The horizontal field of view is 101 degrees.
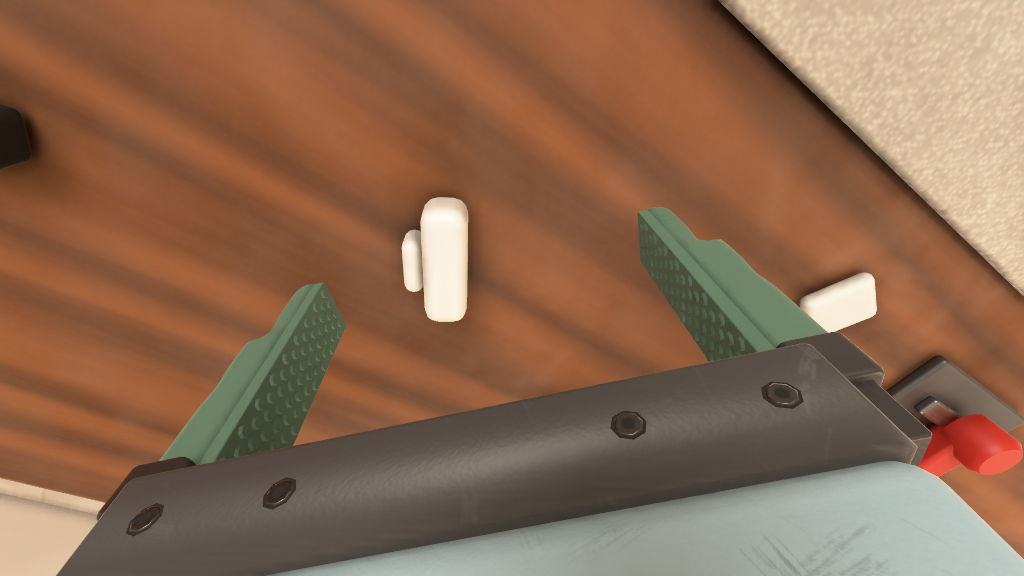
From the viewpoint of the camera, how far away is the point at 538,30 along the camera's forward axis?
14.7 cm

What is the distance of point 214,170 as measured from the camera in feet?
0.540

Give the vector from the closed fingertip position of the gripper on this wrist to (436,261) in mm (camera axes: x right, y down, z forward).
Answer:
(-20, -4, 14)

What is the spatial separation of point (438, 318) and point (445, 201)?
0.049 metres

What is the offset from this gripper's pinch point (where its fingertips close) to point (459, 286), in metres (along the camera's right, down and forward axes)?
(-0.012, 0.005, 0.022)

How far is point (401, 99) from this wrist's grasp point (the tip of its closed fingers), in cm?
7.0

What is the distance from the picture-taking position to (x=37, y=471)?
24.5cm

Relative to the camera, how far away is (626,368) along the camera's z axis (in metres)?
0.233

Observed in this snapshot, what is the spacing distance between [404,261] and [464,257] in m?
0.024

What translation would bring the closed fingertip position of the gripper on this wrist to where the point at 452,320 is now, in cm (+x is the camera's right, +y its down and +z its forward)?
(-1.6, 2.0, 3.0)

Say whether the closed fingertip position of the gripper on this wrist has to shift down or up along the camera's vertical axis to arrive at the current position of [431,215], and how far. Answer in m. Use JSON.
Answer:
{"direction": "up", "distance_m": 0.021}

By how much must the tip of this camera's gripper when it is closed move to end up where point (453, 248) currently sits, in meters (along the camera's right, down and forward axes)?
(-0.013, -0.009, 0.012)

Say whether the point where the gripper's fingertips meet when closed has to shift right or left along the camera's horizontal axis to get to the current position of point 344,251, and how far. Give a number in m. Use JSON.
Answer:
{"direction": "left", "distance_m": 0.063}

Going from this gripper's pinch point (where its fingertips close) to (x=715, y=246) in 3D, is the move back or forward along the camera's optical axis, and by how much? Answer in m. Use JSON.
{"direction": "back", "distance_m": 0.038}

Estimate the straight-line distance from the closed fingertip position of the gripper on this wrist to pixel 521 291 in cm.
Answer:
5.3

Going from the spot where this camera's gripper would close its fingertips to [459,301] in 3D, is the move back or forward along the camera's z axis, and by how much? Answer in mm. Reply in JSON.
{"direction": "forward", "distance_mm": 26}

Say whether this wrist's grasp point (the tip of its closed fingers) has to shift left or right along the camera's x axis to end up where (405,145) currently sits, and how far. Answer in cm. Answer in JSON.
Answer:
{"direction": "left", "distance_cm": 3.1}

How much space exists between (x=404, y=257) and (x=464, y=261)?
0.078ft

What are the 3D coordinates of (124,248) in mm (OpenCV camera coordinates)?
(-162, -17, 179)

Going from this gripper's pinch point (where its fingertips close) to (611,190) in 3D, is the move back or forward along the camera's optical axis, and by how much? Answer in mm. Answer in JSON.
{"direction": "forward", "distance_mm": 27}
